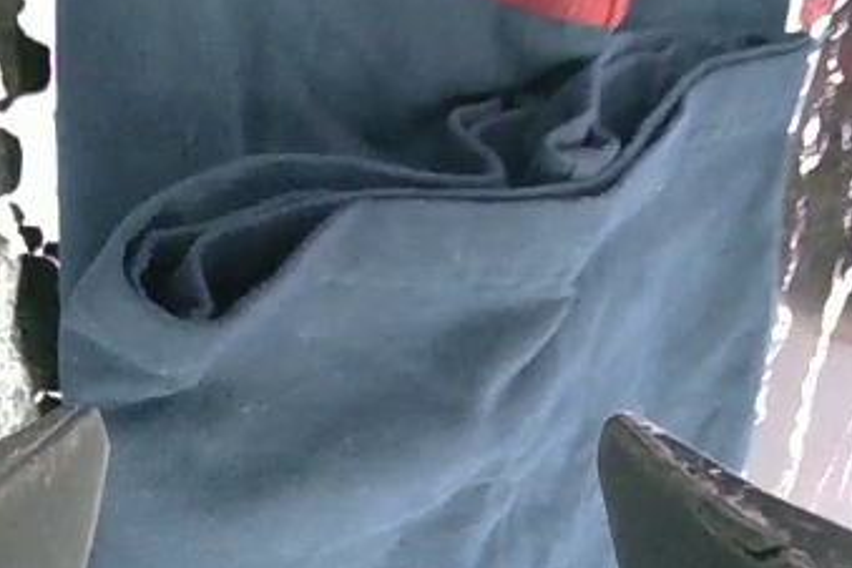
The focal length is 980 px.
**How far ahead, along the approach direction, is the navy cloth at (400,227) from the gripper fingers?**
5.1 cm ahead.

